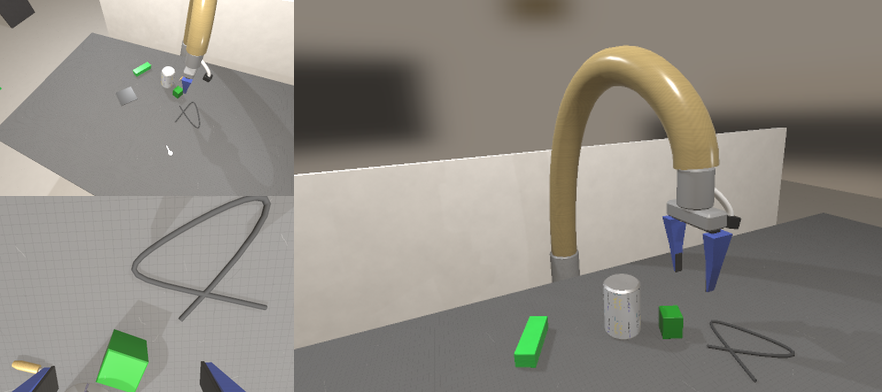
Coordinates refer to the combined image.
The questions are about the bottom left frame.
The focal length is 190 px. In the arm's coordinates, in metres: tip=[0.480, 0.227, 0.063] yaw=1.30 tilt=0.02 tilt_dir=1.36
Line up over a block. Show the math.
Block: at (124, 362)
Where the gripper would land: (132, 314)
Error right in the picture ≈ -0.008 m
Error up in the picture ≈ -0.030 m
Picture right, in the arm's axes = (cos(yaw), sin(yaw)) = (cos(1.30), sin(1.30)) = (0.267, 0.964)
Picture up, in the arm's axes = (-sin(yaw), cos(yaw)) = (-0.964, 0.267)
Move = error right × picture right + error up × picture up = -0.008 × (0.267, 0.964) + (-0.030) × (-0.964, 0.267) = (0.027, -0.016) m
Goal = tip + move = (0.480, 0.227) + (0.027, -0.016) = (0.507, 0.211) m
Length of the move = √(0.027² + (-0.016)²) = 0.031 m
Lined up before moving (within 0.02 m)? 0.031 ≥ 0.02, so no
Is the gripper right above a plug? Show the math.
Plug: at (26, 366)
Where the gripper would land: (132, 314)
Error right in the picture ≈ -0.129 m
Error up in the picture ≈ -0.056 m
Picture right, in the arm's axes = (cos(yaw), sin(yaw)) = (cos(1.30), sin(1.30)) = (0.267, 0.964)
Picture up, in the arm's axes = (-sin(yaw), cos(yaw)) = (-0.964, 0.267)
Move = error right × picture right + error up × picture up = -0.129 × (0.267, 0.964) + (-0.056) × (-0.964, 0.267) = (0.020, -0.139) m
Goal = tip + move = (0.480, 0.227) + (0.020, -0.139) = (0.500, 0.088) m
Length of the move = √(0.020² + (-0.139)²) = 0.140 m
Lined up (within 0.02 m)? 0.140 ≥ 0.02, so no
